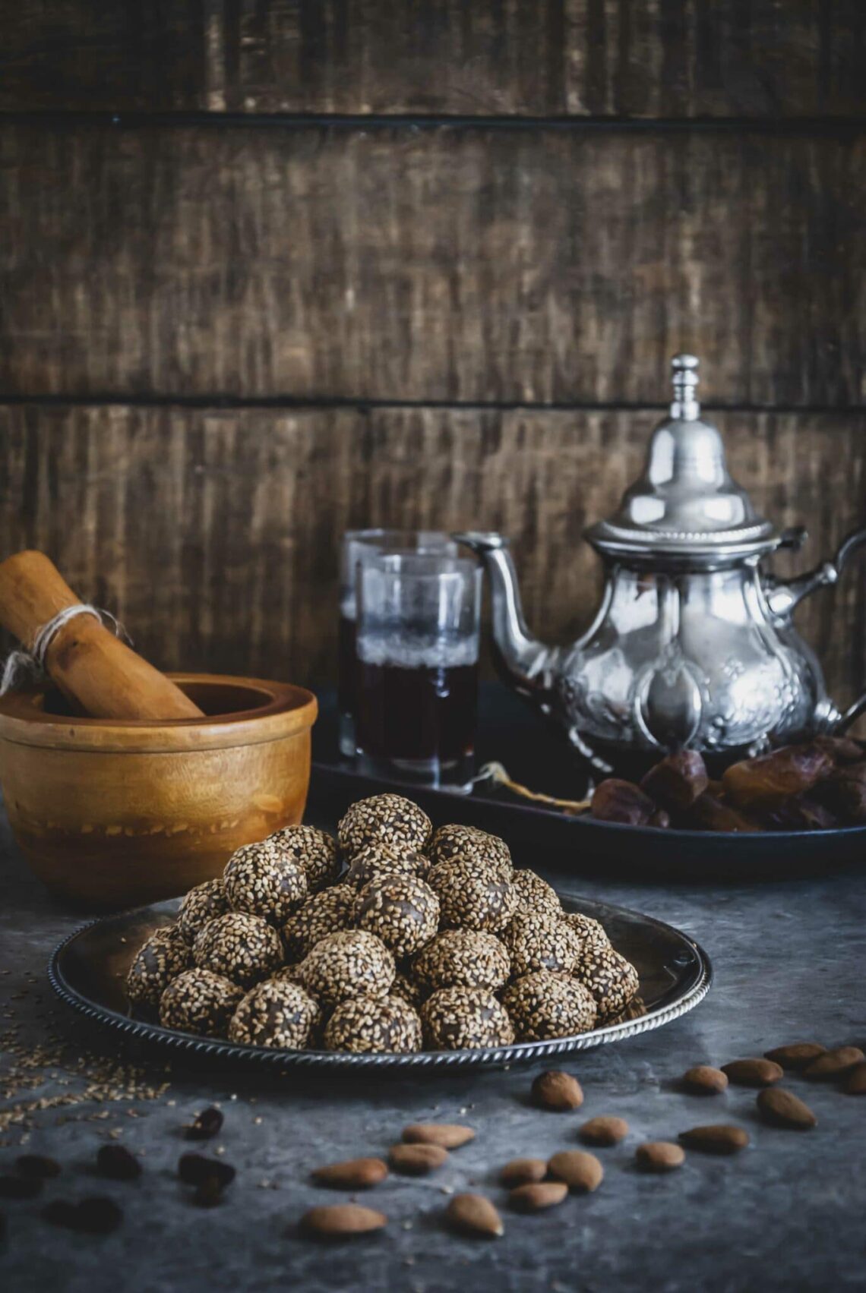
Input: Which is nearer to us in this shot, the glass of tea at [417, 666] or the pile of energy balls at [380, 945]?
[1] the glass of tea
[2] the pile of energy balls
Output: [2]
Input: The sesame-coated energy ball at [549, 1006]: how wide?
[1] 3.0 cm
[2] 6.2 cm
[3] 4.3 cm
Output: [1]
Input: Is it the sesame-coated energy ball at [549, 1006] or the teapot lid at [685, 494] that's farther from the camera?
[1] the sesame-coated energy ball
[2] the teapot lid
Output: [2]
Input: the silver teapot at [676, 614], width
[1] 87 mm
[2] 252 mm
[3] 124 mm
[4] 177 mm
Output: [4]
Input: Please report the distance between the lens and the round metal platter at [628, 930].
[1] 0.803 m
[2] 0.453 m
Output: [1]
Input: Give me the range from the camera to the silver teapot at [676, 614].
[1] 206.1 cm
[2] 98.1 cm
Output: [2]
